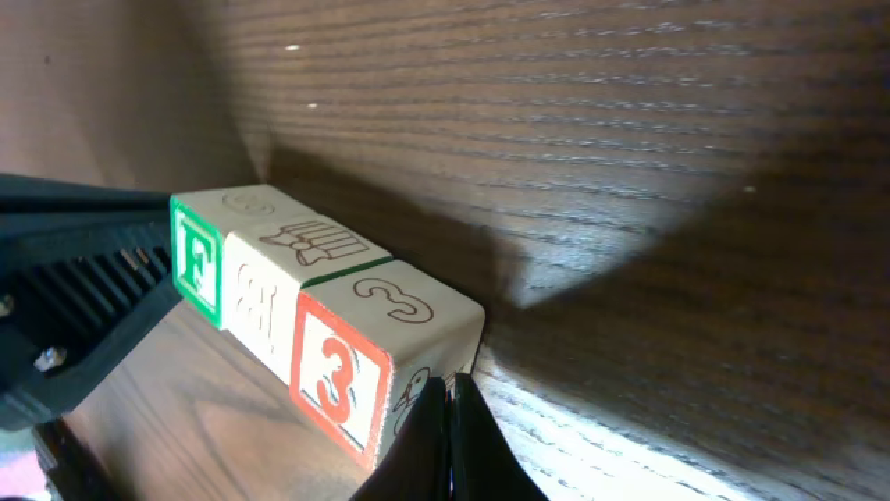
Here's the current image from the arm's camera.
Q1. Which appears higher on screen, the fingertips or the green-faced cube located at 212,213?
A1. The green-faced cube located at 212,213.

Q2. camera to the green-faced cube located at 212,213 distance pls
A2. ~121mm.

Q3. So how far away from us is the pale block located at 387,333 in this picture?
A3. ~88mm.

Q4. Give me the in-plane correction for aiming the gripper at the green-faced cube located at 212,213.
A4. Left by 62mm, then up by 29mm.

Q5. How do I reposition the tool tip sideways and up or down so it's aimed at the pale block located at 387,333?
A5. Left by 10mm, then up by 20mm.

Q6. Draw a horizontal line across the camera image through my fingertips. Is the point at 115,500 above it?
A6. No.

